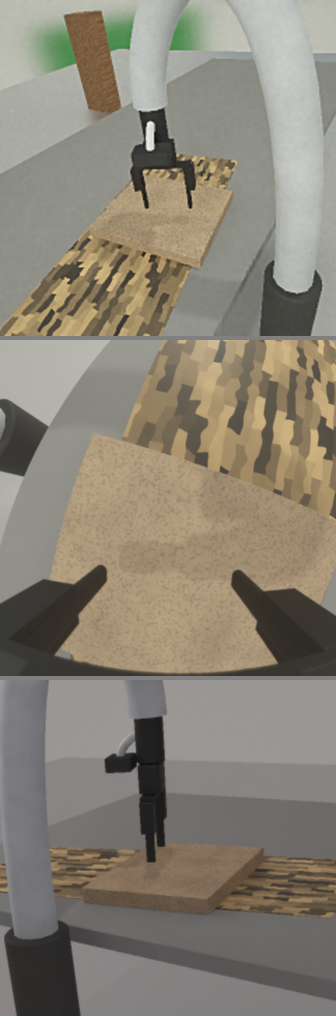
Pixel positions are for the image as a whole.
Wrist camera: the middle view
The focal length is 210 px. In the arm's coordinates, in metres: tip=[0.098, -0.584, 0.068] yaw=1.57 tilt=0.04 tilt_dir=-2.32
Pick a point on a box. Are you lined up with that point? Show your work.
Box: at (181, 560)
Spot straight below the gripper: (170, 567)
Error right in the picture ≈ 0.009 m
Error up in the picture ≈ 0.007 m
Picture right, in the arm's axes = (cos(yaw), sin(yaw)) = (cos(1.57), sin(1.57)) = (0.001, 1.000)
Picture up, in the arm's axes = (-sin(yaw), cos(yaw)) = (-1.000, 0.001)
Move = error right · picture right + error up · picture up = 0.009 · (0.001, 1.000) + 0.007 · (-1.000, 0.001) = (-0.007, 0.009) m
New position = tip + move = (0.098, -0.584) + (-0.007, 0.009) = (0.091, -0.575) m
Length of the move = √((-0.007)² + 0.009²) = 0.011 m
Lined up (within 0.02 m)? 0.011 < 0.02, so yes
